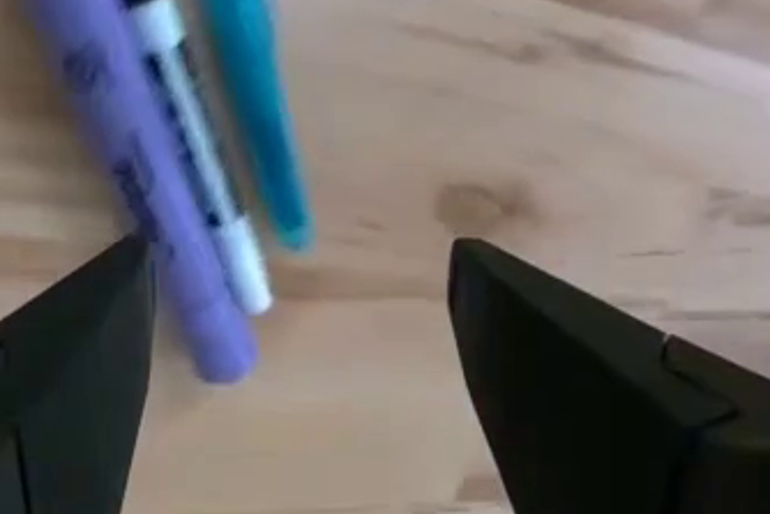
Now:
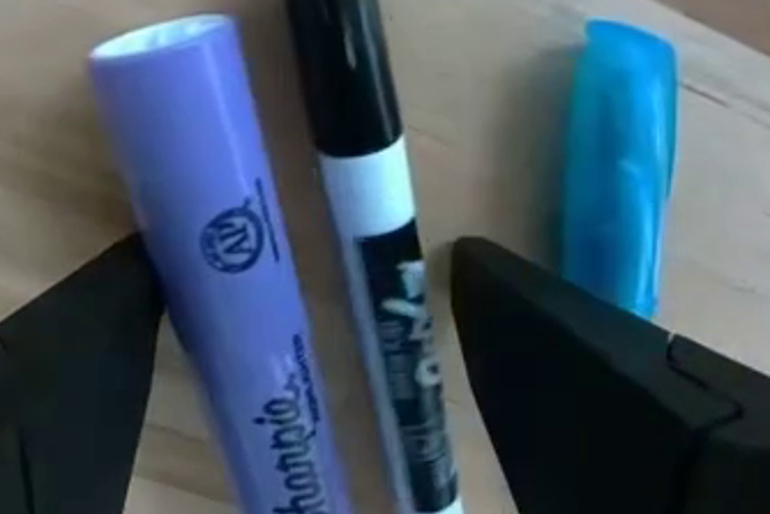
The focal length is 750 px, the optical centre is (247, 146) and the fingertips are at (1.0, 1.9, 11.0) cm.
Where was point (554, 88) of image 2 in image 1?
out of view
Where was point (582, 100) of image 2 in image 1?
out of view
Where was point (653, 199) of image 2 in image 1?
[256, 21]
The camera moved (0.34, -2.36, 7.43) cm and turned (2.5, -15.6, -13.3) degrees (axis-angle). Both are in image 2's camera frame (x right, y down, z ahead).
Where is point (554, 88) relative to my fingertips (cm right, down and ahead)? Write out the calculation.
In image 1: out of view, so can't triangulate
Estimated depth ≈ 10.5 cm
Right of the camera = (x − centre x) × depth ÷ focal length = (554 − 247) × 10.5 ÷ 750 = 4.3 cm
Down from the camera = (y − centre y) × depth ÷ focal length = (88 − 146) × 10.5 ÷ 750 = -0.8 cm
Offset = (right, down, depth) − fingertips = (4.3, -0.8, 10.5) − (1.0, 1.9, 11.0) = (3.3, -2.7, -0.5) cm
Is that point where the fingertips would close? no
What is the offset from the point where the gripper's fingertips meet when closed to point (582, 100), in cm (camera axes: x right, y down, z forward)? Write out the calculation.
In image 1: out of view, so can't triangulate
Estimated depth ≈ 9.4 cm
Right of the camera = (x − centre x) × depth ÷ focal length = (582 − 247) × 9.4 ÷ 750 = 4.2 cm
Down from the camera = (y − centre y) × depth ÷ focal length = (100 − 146) × 9.4 ÷ 750 = -0.6 cm
Offset = (right, down, depth) − fingertips = (4.2, -0.6, 9.4) − (1.0, 1.9, 11.0) = (3.2, -2.5, -1.6) cm
Is that point where the fingertips would close? no
